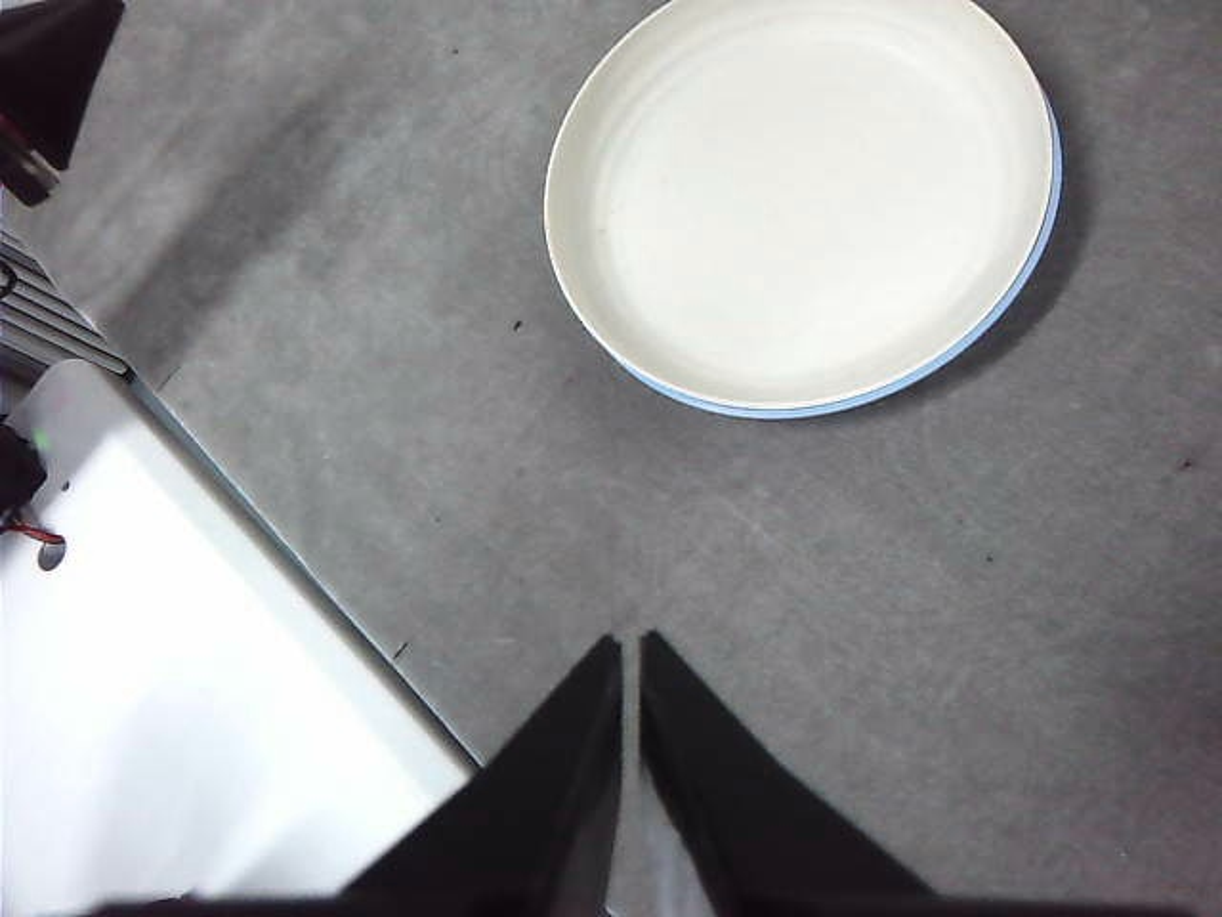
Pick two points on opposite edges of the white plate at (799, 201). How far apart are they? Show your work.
Real size ≈ 20.6 cm
Edge pixels: (545, 209), (1054, 209)
Size in pixels = 1054 − 545 = 509 px
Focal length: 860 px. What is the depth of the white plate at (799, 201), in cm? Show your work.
Distance from the camera = focal length × real size / size in pixels = 860 × 20.6 / 509 = 34.8 cm
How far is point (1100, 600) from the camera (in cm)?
29.3
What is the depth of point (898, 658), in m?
0.309
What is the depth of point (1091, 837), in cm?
27.5
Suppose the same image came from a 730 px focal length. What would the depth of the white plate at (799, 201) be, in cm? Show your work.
Distance from the camera = focal length × real size / size in pixels = 730 × 20.6 / 509 = 29.5 cm
